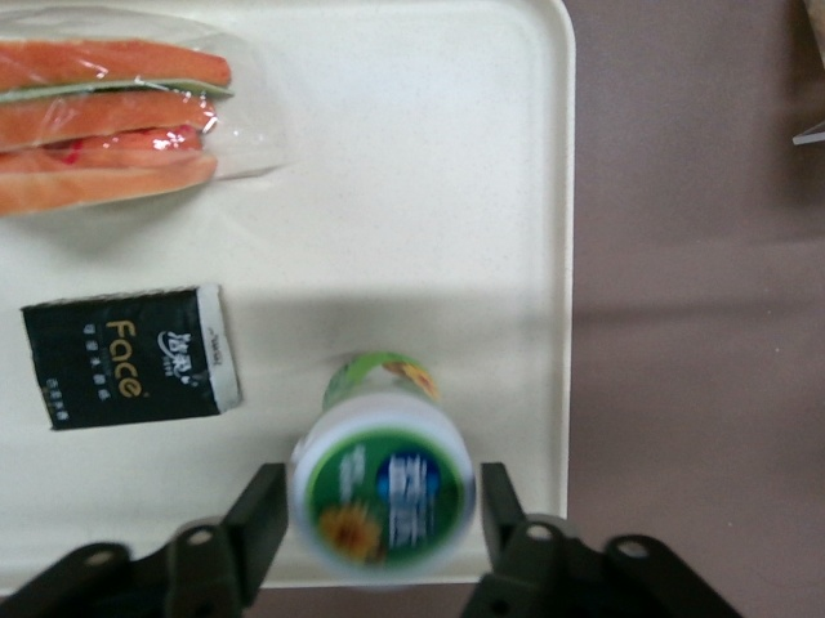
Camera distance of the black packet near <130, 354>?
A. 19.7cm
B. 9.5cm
A
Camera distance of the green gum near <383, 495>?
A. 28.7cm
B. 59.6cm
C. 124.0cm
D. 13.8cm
D
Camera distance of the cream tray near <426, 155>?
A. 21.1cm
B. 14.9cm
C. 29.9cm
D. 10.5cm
A
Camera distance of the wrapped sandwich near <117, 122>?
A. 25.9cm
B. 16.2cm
B
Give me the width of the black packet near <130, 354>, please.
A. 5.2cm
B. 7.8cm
A
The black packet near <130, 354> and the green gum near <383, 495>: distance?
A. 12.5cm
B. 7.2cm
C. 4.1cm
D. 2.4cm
A
